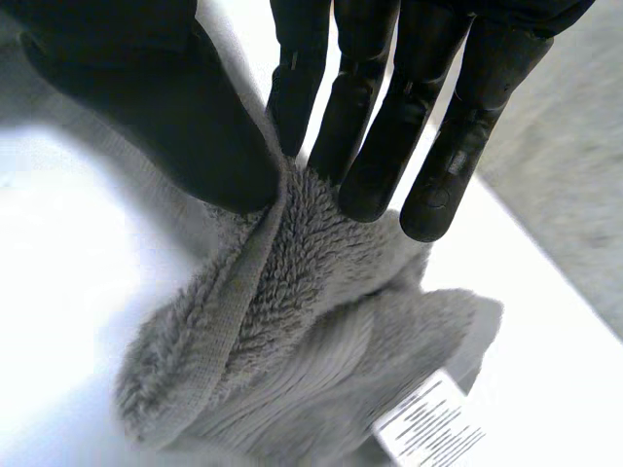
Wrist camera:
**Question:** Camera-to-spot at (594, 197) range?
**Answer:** 574 millimeters

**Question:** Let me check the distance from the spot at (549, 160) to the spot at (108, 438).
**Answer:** 688 millimeters

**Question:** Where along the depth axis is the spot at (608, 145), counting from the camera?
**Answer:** 555 millimeters

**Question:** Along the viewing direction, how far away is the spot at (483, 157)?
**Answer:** 682 millimeters

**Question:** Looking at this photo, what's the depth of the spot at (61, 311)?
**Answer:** 340 millimeters

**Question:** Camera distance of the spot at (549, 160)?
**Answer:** 610 millimeters

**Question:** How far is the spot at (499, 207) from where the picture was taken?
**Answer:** 635 millimeters

